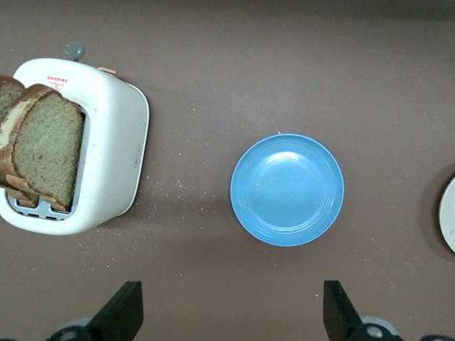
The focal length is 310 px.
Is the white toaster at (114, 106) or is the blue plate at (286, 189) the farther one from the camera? the blue plate
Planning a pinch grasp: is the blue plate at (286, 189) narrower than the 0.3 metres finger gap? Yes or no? yes
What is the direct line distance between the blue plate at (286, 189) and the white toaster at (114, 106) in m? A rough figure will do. 0.31 metres
